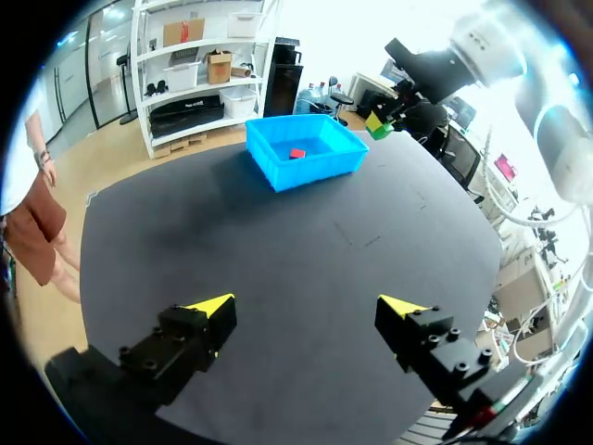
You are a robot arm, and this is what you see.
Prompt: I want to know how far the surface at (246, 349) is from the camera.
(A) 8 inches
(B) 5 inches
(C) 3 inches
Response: (A)

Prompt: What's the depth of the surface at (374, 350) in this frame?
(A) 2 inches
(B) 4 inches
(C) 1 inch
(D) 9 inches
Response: (D)

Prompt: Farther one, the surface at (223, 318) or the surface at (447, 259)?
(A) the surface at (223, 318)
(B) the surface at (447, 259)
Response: (B)

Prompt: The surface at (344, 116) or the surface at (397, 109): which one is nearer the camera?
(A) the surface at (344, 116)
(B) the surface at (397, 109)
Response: (B)

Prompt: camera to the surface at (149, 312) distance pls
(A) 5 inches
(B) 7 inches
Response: (B)

